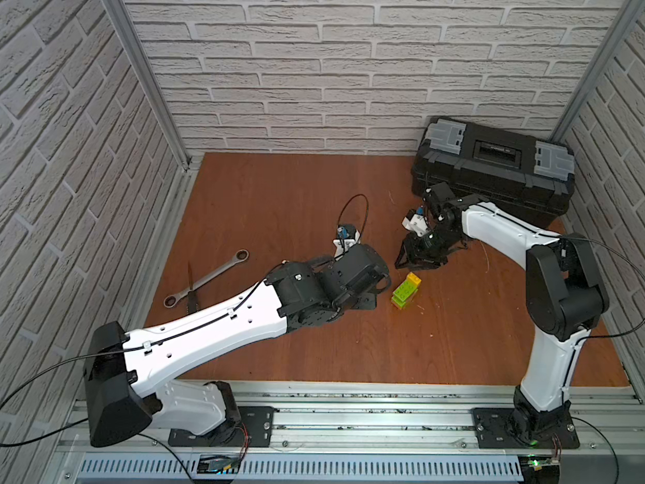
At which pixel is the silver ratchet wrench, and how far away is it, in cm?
(178, 296), 92.9 cm
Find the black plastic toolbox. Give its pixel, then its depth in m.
(455, 161), 0.998 m
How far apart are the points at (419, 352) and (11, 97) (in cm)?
91.1
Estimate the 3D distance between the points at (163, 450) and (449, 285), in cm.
70.8
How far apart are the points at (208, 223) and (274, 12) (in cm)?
59.4
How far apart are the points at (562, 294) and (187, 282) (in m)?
0.82
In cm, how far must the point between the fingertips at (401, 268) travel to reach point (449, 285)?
14.1
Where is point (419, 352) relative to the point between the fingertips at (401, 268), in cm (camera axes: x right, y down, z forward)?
2.9, 17.9, -6.7
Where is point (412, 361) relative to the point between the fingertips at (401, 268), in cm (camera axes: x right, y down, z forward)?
1.1, 19.5, -8.0
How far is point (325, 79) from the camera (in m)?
1.05
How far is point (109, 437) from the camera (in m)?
0.42
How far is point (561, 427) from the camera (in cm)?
75.5
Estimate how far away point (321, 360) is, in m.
0.85
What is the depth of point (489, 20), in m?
0.92
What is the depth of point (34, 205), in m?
0.66
